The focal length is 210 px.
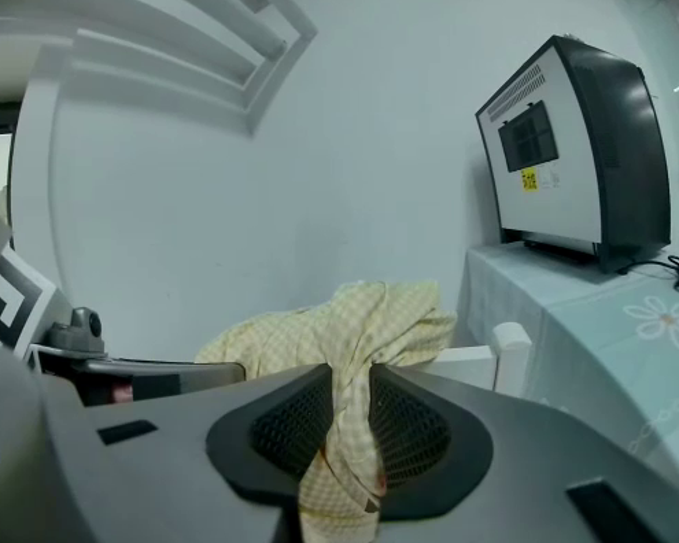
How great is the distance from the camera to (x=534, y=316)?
295 mm

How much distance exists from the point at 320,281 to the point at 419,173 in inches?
27.68

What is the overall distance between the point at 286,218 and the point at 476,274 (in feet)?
3.02

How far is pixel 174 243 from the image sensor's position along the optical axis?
0.62m

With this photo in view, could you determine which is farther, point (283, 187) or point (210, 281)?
point (283, 187)

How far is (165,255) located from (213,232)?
0.741 feet

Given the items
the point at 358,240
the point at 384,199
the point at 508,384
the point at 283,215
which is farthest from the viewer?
the point at 283,215

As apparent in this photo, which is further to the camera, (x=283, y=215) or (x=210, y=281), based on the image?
(x=283, y=215)

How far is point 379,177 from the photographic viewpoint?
83.0 cm

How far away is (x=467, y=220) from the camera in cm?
74.6

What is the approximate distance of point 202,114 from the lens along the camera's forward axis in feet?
2.38

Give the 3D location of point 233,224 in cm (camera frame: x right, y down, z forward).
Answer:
(-47.6, -20.9, 87.0)

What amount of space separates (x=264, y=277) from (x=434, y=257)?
2.621ft

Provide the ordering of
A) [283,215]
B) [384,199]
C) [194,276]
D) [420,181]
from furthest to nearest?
1. [283,215]
2. [384,199]
3. [420,181]
4. [194,276]

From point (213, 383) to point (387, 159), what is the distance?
91.6 centimetres

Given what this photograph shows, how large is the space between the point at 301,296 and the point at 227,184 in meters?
0.69

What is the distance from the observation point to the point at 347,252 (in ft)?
3.23

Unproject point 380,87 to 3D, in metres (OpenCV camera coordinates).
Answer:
(0.168, -0.798, 0.702)

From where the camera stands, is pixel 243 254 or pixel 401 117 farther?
pixel 243 254

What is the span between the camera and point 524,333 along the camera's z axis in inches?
4.99

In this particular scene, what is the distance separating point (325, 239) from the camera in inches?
39.60

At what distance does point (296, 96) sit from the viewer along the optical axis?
84.7 cm

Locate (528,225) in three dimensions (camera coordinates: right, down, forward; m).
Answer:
(0.523, -0.125, 0.440)
